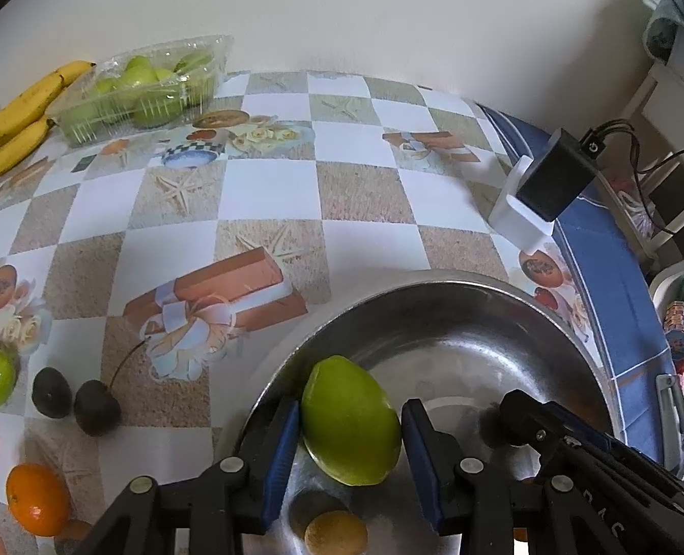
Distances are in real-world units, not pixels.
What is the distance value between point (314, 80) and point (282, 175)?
17.9 cm

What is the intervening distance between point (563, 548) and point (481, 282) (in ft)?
0.445

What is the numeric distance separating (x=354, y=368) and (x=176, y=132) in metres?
0.251

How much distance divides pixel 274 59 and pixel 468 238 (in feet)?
1.008

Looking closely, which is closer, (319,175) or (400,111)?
(319,175)

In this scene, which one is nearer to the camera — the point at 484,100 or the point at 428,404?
the point at 428,404

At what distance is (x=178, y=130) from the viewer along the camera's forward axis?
0.231 meters

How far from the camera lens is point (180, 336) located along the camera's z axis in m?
0.144

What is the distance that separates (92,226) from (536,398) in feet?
1.051

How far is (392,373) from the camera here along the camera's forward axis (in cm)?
15.2

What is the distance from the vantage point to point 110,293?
0.148 m

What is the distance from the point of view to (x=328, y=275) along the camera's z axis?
17.8 centimetres

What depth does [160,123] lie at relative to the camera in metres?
0.231

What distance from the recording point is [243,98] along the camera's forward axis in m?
0.271

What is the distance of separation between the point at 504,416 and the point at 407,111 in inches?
11.86

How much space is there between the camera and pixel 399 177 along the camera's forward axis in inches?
9.32

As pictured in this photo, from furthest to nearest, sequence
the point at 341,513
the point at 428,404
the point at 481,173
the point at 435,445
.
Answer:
the point at 481,173 → the point at 428,404 → the point at 341,513 → the point at 435,445

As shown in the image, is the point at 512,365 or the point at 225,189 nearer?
the point at 512,365

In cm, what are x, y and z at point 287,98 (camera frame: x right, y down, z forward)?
(-5.5, -18.3, 27.7)

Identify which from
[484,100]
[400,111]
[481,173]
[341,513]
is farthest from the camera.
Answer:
[484,100]

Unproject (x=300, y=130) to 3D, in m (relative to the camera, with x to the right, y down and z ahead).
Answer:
(-0.035, -0.128, 0.248)

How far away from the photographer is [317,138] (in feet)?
0.804

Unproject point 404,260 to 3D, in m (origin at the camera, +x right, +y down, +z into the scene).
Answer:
(0.039, -0.011, 0.195)
